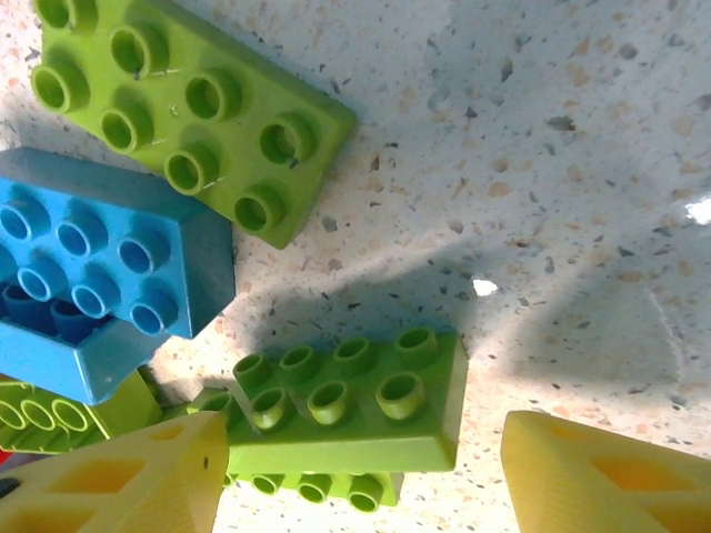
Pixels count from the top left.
please estimate depth for the lime lego at pixel (356, 412)
Round it. Reply in plain English.
=> It's about 9 cm away.
please estimate depth for the blue brick at pixel (101, 268)
Round it. Reply in plain English.
=> It's about 10 cm away.
please estimate depth for the spot at pixel (546, 446)
Round it. Reply in plain English.
=> It's about 7 cm away.
please estimate depth for the spot at pixel (171, 240)
Round it. Reply in plain English.
=> It's about 9 cm away.
